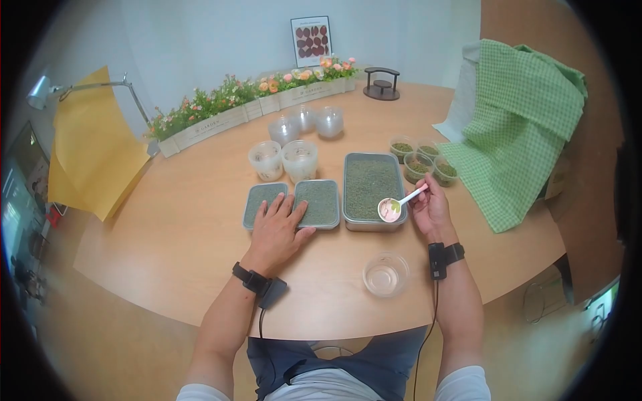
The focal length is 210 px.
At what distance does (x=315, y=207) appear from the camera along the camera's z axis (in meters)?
0.496

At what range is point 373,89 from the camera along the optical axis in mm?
921

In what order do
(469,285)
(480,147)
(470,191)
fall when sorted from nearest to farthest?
(469,285), (470,191), (480,147)

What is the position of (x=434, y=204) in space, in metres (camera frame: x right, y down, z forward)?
(0.241, 0.021, 0.368)

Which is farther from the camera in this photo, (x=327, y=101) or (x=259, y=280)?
(x=327, y=101)

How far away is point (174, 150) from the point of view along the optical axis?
0.735 m

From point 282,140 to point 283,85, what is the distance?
33.1 cm

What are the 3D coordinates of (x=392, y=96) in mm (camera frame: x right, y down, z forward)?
(399, -512, 938)

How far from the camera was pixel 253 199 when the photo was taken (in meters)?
0.500

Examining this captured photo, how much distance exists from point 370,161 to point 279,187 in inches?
10.18

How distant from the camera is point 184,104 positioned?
669 millimetres

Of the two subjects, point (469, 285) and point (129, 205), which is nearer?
point (469, 285)

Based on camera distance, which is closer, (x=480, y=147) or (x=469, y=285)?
(x=469, y=285)

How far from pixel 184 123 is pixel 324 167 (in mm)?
604

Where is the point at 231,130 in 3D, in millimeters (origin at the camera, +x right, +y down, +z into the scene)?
(-367, -276, 814)

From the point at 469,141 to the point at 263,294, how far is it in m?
0.856

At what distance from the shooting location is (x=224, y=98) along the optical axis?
26.46 inches

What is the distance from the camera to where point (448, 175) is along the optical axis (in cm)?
50.4

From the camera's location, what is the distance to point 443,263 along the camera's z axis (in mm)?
313

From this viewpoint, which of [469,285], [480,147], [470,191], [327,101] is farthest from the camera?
[327,101]

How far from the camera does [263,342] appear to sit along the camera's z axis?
18.60 inches

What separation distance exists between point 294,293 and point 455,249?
1.092 ft

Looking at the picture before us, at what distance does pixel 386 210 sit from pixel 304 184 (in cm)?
21.7
